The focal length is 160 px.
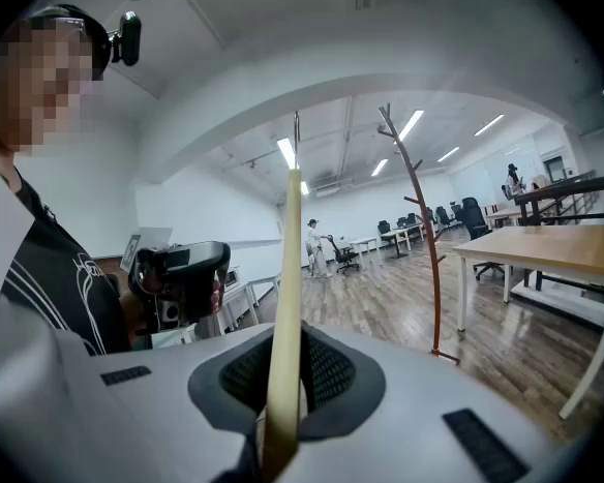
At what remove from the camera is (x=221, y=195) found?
272.6 centimetres

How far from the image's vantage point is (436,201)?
5189 mm

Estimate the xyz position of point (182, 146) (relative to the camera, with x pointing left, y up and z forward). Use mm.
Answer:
(991, 809, 988)

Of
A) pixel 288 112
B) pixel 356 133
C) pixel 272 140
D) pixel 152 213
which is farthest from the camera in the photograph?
pixel 356 133

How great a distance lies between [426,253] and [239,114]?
14.988 ft

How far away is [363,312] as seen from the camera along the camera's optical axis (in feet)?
6.18

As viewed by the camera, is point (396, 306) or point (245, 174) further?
point (245, 174)

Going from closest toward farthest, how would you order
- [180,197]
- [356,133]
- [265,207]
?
[180,197] → [356,133] → [265,207]

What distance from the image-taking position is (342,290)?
9.705 ft

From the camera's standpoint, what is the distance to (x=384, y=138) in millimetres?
3838

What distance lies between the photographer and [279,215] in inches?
255.57

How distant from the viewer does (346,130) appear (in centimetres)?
305.8

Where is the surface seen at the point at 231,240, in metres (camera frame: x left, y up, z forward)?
(1.328, 0.022, 2.761)

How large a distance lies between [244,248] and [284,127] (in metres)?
2.63

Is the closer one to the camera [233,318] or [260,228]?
[233,318]

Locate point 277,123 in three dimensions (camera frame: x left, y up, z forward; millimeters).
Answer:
(416, 2132, 2413)

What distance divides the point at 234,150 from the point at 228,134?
6.254ft

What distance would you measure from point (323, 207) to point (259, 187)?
2.65 metres

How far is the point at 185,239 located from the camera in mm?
1711

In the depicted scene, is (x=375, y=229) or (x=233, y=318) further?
(x=375, y=229)

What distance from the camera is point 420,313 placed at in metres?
1.41

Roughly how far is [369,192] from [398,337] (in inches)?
222.37

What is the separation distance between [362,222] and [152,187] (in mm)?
6047
